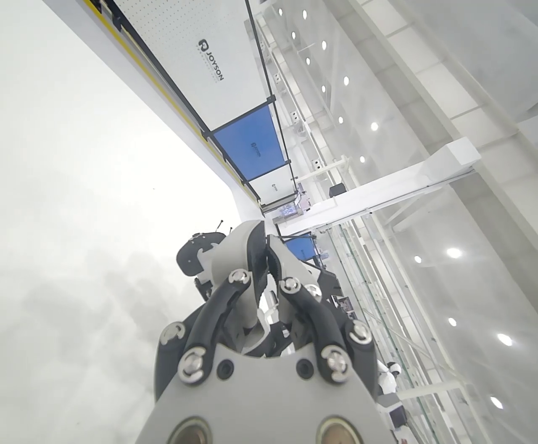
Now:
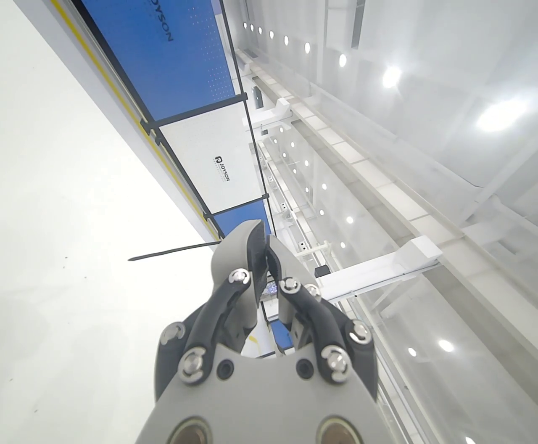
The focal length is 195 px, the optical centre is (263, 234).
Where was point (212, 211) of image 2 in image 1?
[210, 127]
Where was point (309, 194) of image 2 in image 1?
[327, 94]
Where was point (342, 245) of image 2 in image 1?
[361, 159]
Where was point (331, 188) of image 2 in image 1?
[355, 83]
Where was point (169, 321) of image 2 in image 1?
[150, 242]
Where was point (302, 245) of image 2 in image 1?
[317, 164]
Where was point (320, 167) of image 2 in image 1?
[341, 54]
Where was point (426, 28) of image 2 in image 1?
out of view
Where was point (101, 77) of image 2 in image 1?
out of view
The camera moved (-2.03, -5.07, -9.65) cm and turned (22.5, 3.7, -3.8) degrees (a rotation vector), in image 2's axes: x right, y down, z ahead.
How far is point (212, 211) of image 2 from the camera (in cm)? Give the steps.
Match in image 1: (210, 127)
Lens distortion: small
With the camera's turn undone = (210, 127) rotated by (-22.5, -3.7, 3.8) degrees = (208, 208)
Parallax in x = 208 − 212 = -4 px, too small to triangulate
Depth by eye ≈ 253.9 cm
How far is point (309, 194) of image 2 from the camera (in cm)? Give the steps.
Match in image 1: (327, 94)
Lens distortion: small
With the camera's turn undone = (327, 94) rotated by (-22.5, -3.7, 3.8) degrees = (309, 193)
Parallax in y = 193 − 194 = -1 px, too small to triangulate
Depth by eye ≈ 611.9 cm
